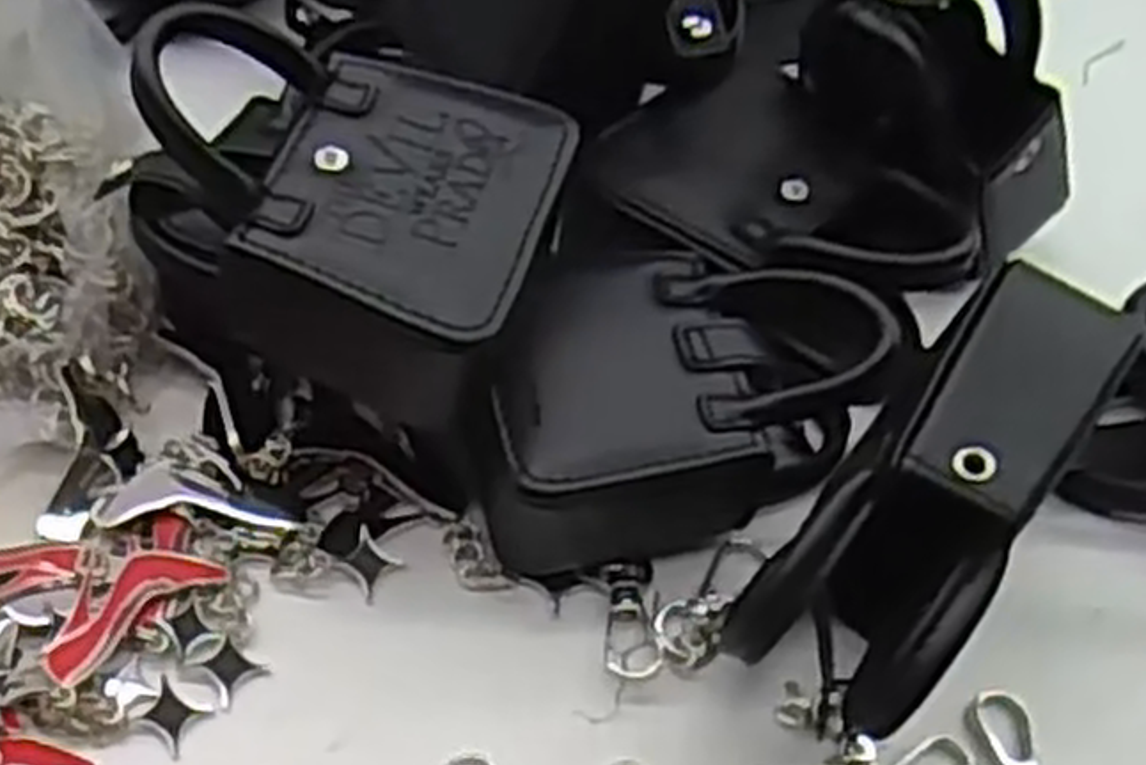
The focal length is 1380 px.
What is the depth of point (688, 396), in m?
0.32
